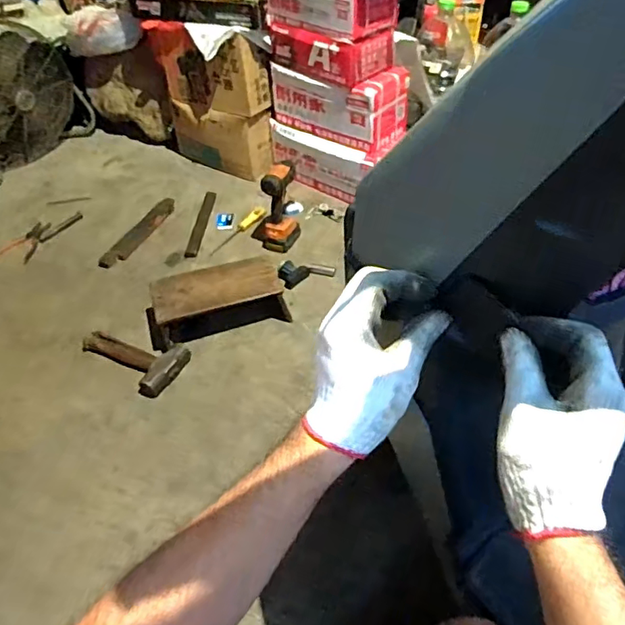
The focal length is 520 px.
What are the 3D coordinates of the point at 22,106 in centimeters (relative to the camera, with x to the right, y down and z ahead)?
(-100.6, -73.2, 187.6)

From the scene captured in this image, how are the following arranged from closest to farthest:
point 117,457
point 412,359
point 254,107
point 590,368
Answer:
point 590,368 → point 412,359 → point 117,457 → point 254,107

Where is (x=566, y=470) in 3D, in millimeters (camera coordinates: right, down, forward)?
(146, 89, 292)

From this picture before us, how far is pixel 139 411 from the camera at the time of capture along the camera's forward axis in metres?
1.193

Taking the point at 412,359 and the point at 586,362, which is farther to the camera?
the point at 412,359

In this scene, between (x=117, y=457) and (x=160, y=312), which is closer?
(x=117, y=457)

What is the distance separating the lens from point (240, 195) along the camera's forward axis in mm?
1927

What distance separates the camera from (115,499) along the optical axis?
1138mm

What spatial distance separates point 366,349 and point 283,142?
5.261ft

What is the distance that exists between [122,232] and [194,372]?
2.146ft

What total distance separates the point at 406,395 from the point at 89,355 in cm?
114.3

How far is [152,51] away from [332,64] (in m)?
0.825

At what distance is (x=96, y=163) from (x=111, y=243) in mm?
548

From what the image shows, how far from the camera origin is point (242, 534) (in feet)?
1.217

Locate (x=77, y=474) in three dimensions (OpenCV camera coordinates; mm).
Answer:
(-473, 324, 1158)

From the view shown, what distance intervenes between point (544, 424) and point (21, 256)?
167.9cm

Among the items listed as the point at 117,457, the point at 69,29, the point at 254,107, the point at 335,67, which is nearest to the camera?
the point at 117,457

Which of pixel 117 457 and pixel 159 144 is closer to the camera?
pixel 117 457

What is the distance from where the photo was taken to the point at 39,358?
4.350 ft

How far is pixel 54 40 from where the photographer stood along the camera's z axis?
1912mm

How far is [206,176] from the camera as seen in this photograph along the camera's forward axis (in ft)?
6.517

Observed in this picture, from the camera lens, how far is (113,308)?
1.512 m

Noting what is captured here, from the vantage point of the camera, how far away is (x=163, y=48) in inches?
68.41
